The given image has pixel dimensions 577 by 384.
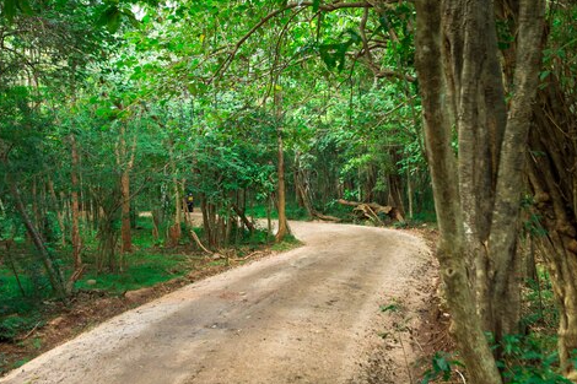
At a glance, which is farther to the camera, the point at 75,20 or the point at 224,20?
the point at 75,20

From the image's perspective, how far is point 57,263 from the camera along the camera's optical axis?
9138 mm

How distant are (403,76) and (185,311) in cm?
574

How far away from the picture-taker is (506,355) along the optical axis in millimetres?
2469

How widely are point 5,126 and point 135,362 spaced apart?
4946 millimetres

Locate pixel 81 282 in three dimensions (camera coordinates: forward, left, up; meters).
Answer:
(10.18, 4.65, -2.06)

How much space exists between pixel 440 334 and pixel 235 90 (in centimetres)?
472

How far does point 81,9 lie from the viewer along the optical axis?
8382 millimetres

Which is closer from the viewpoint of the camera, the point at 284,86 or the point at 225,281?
the point at 284,86

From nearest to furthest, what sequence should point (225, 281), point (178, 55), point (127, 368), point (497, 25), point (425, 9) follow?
1. point (425, 9)
2. point (497, 25)
3. point (127, 368)
4. point (178, 55)
5. point (225, 281)

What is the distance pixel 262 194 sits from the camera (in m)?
16.4

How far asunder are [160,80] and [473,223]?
4432 millimetres

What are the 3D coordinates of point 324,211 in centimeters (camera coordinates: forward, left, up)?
(2892, -239, -130)

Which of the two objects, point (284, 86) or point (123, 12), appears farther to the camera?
point (284, 86)

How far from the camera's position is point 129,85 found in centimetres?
965

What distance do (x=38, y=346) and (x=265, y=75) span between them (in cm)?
526

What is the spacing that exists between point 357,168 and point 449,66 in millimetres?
23398

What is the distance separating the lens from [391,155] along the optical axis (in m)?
23.3

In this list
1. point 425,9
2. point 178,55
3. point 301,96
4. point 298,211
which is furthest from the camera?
point 298,211

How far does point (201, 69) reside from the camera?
6.19 meters

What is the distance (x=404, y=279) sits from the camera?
10054mm

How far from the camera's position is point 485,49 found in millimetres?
2490

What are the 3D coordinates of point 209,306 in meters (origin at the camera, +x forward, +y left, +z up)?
(7.83, 1.39, -2.02)
